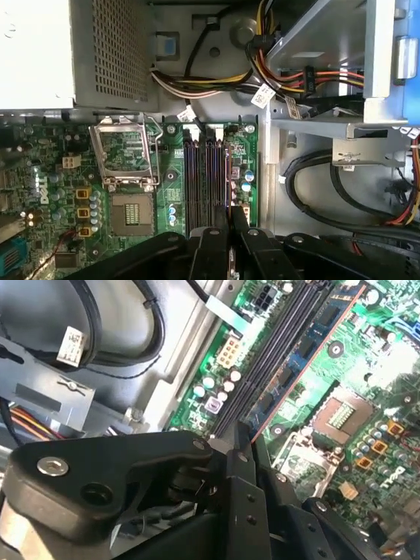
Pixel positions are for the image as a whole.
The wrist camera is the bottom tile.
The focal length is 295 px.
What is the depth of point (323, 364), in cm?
21.9
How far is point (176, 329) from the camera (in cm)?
21.7
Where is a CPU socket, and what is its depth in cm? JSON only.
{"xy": [342, 412], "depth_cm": 23.7}
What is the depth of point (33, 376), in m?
0.173
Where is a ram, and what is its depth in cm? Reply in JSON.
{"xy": [297, 365], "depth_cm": 14.1}
